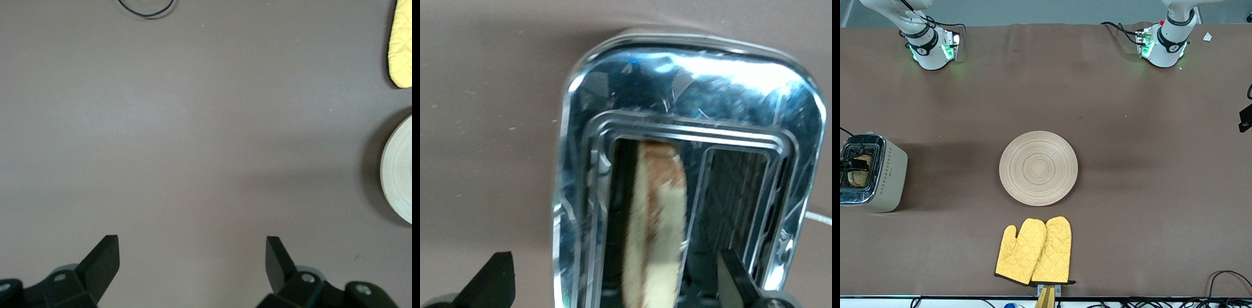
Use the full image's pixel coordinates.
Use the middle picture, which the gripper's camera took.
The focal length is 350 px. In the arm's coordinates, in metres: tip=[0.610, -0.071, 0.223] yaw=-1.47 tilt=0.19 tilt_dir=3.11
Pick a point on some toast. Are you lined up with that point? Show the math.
Toast: at (655, 237)
Spot straight below the gripper: (622, 206)
Gap right in the image ≈ 0.019 m
Gap up in the image ≈ 0.001 m
Image right, in the arm's axes = (cos(yaw), sin(yaw)) = (cos(-1.47), sin(-1.47)) = (0.101, -0.995)
Image up, in the arm's axes = (-sin(yaw), cos(yaw)) = (0.995, 0.101)
Move = gap right × image right + gap up × image up = 0.019 × (0.101, -0.995) + 0.001 × (0.995, 0.101) = (0.003, -0.019) m
New position = tip + move = (0.610, -0.071) + (0.003, -0.019) = (0.613, -0.090) m
Length of the move = √(0.003² + (-0.019)²) = 0.019 m
Lined up (within 0.02 m)? 0.019 < 0.02, so yes
